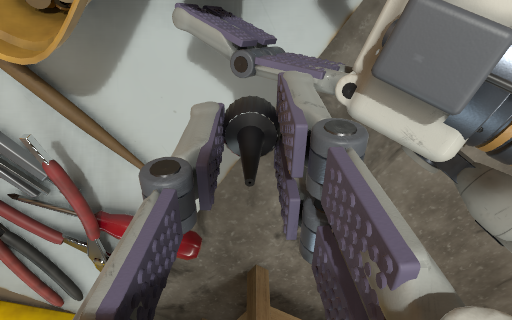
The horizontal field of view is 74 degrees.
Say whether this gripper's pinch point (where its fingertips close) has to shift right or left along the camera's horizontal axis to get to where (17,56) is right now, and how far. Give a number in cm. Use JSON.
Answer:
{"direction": "left", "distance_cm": 13.1}

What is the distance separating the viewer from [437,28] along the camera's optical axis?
0.12 m

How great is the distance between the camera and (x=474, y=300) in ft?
5.39

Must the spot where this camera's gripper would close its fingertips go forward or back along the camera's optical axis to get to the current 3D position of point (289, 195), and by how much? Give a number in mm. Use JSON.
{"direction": "back", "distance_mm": 21}

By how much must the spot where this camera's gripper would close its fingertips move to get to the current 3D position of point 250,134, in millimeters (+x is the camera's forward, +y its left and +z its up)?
(-3, 0, 3)

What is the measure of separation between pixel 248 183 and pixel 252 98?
43 mm

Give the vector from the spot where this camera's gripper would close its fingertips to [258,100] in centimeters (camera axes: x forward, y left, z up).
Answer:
(0.7, -0.3, 1.7)

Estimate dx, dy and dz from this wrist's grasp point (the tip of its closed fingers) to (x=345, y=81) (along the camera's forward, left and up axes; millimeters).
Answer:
(29, -44, 30)

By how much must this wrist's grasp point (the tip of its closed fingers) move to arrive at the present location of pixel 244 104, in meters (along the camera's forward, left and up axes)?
(0.004, 0.002, 0.015)

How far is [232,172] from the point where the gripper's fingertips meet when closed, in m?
1.11

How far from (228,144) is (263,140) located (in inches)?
0.60

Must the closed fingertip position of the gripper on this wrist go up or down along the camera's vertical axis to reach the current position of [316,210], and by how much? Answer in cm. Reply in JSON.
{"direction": "down", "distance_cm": 2.2}

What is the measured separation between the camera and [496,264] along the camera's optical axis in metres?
1.51

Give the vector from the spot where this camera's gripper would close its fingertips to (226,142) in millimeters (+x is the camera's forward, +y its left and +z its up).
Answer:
(7, 10, 0)

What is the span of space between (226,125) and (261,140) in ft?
0.08

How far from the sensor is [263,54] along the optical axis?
0.624 ft

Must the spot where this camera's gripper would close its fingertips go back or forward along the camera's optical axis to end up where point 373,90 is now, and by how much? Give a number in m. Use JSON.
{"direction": "forward", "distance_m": 0.022}

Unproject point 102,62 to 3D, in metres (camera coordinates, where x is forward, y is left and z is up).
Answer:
(0.264, 0.119, 0.076)

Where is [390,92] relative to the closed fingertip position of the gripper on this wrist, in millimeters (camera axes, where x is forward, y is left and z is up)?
(18, -61, 23)

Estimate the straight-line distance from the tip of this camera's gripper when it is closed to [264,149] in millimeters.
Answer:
10
